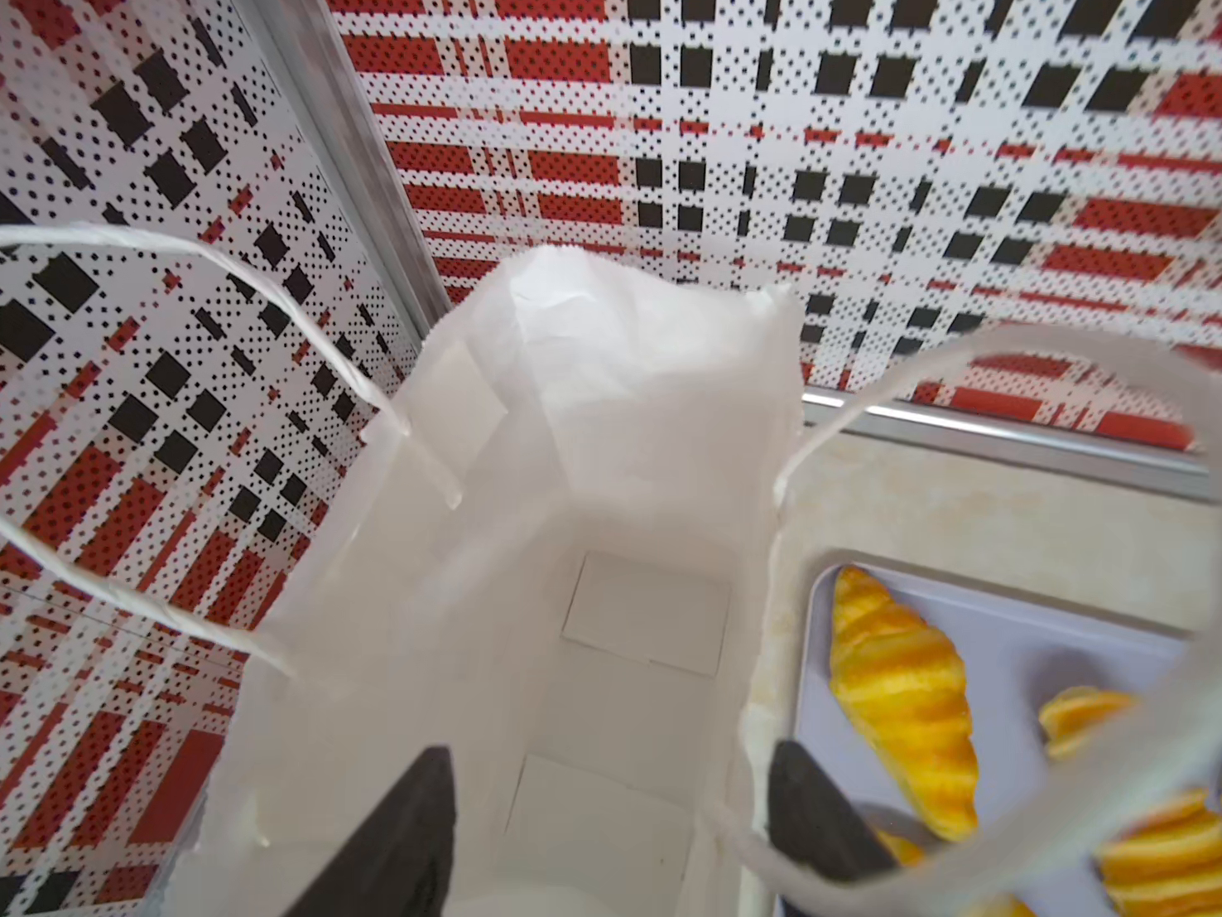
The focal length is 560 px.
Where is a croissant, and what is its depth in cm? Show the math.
Location: (894, 661)
Edge pixels: (861, 734), (961, 661)
Apparent span = sqrt((961 - 861)^2 + (734 - 661)^2) = 124 px
True span ≈ 7.2 cm
Depth = focal length * true span / apparent span = 560 * 7.2 / 124 = 32.5 cm
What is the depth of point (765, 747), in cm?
36.1
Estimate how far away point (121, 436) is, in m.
0.315
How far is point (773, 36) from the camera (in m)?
0.308
